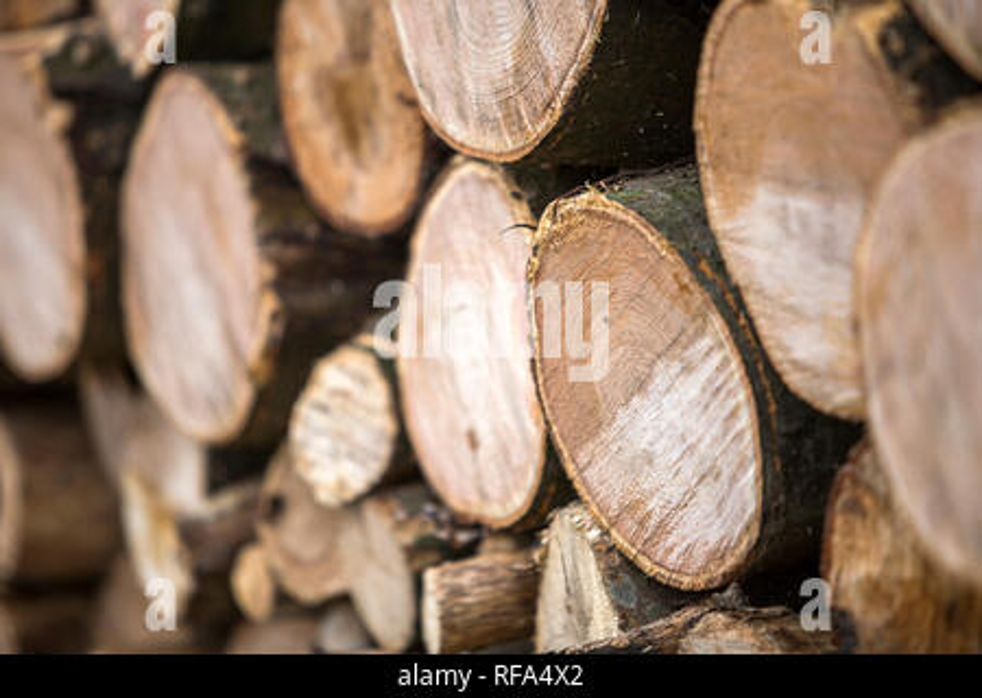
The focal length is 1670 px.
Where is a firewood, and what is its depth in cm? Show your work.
Position in the image: (671, 389)
Opposite edges: (583, 193), (749, 572)
Size in pixels = √((749 − 583)² + (572 − 193)²) = 414 px
Actual size ≈ 21.0 cm
Depth = focal length × actual size / size in pixels = 1670 × 21.0 / 414 = 84.7 cm
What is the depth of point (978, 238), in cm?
66.3
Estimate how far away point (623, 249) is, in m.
0.859
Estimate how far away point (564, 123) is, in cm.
87.7
